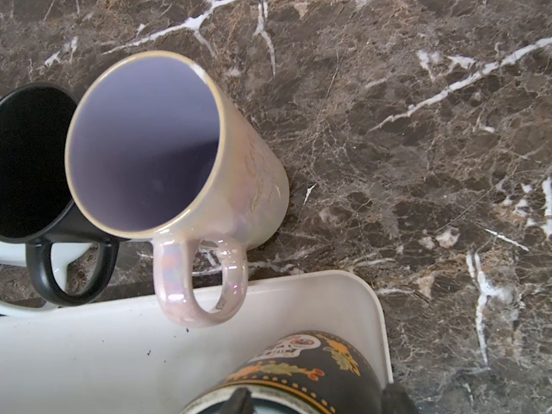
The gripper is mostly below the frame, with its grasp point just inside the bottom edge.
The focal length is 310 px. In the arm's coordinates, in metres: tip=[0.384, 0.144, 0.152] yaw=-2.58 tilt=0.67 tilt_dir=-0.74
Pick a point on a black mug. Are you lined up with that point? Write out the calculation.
Black mug: pixel (19, 197)
Where the gripper would land, going straight down: (353, 333)
Offset right in the picture ≈ -0.210 m
Offset up in the picture ≈ 0.086 m
Picture right, in the arm's axes = (cos(yaw), sin(yaw)) = (cos(-2.58), sin(-2.58)) = (-0.846, -0.533)
Picture up, in the arm's axes = (-sin(yaw), cos(yaw)) = (0.533, -0.846)
Move = offset right · picture right + offset up · picture up = -0.210 · (-0.846, -0.533) + 0.086 · (0.533, -0.846) = (0.223, 0.039) m
New position = tip + move = (0.384, 0.144) + (0.223, 0.039) = (0.607, 0.183) m
Distance to move = √(0.223² + 0.039²) = 0.226 m
Lined up (within 0.02 m)? 0.226 ≥ 0.02, so no
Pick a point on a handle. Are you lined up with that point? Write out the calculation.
Handle: pixel (172, 253)
Where the gripper would land, going straight down: (353, 333)
Offset right in the picture ≈ -0.080 m
Offset up in the picture ≈ 0.048 m
Picture right, in the arm's axes = (cos(yaw), sin(yaw)) = (cos(-2.58), sin(-2.58)) = (-0.846, -0.533)
Picture up, in the arm's axes = (-sin(yaw), cos(yaw)) = (0.533, -0.846)
Move = offset right · picture right + offset up · picture up = -0.080 · (-0.846, -0.533) + 0.048 · (0.533, -0.846) = (0.093, 0.002) m
New position = tip + move = (0.384, 0.144) + (0.093, 0.002) = (0.477, 0.146) m
Distance to move = √(0.093² + 0.002²) = 0.093 m
Lined up (within 0.02 m)? 0.093 ≥ 0.02, so no
